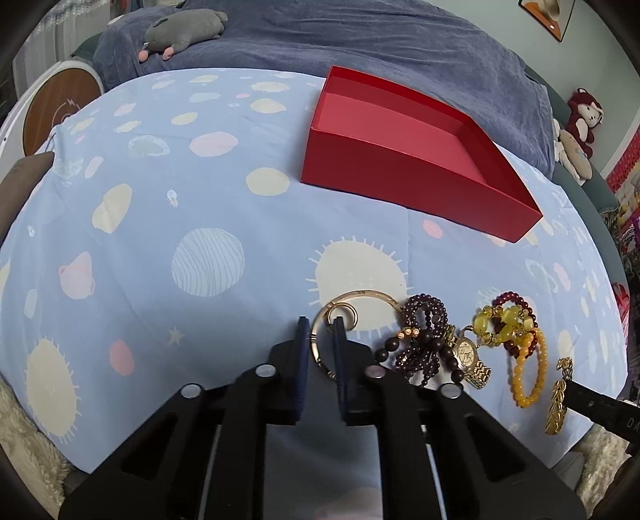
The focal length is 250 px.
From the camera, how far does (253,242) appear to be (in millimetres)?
148

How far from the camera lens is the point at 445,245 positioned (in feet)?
0.593

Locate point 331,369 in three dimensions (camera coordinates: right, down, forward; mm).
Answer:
(5, 55, 116)

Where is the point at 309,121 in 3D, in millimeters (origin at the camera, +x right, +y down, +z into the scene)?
(-13, -158, 249)

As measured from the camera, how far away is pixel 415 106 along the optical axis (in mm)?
310

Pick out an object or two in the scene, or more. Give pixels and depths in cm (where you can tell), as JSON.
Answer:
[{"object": "red box", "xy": [400, 169], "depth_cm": 16.2}, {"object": "space-print bedsheet", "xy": [168, 209], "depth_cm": 14.8}, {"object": "thin rose-gold bangle", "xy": [361, 296]}]

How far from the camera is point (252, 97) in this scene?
26.9 cm

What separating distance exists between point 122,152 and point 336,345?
26.7 centimetres

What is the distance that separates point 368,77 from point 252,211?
0.289 m

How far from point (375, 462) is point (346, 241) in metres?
0.135

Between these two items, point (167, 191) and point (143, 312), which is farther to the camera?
point (167, 191)

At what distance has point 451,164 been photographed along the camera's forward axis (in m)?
0.266

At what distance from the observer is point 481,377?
12.0 cm

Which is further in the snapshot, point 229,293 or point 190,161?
point 190,161

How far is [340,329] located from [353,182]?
4.48 inches

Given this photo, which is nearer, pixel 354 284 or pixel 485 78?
pixel 354 284

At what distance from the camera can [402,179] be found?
6.67 inches

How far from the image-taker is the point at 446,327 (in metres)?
0.131
